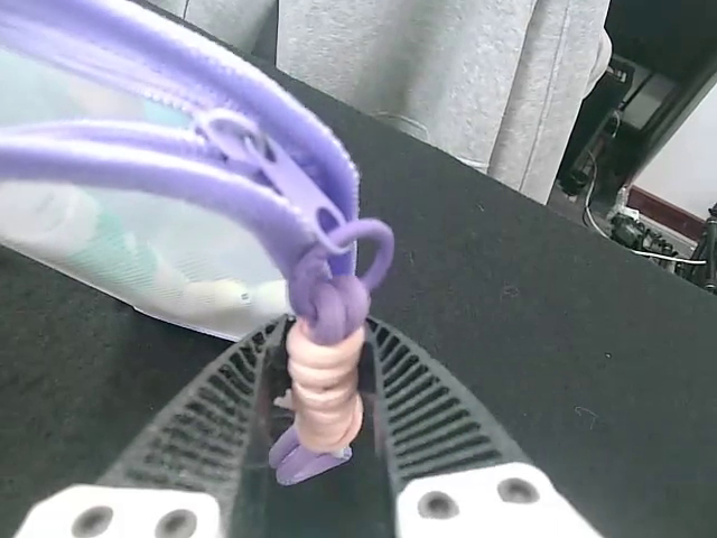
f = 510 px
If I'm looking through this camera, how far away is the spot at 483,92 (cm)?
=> 52.2 cm
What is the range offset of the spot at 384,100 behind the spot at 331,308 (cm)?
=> 47.0 cm
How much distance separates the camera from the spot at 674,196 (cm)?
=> 149.1 cm
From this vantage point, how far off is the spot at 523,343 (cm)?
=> 31.1 cm
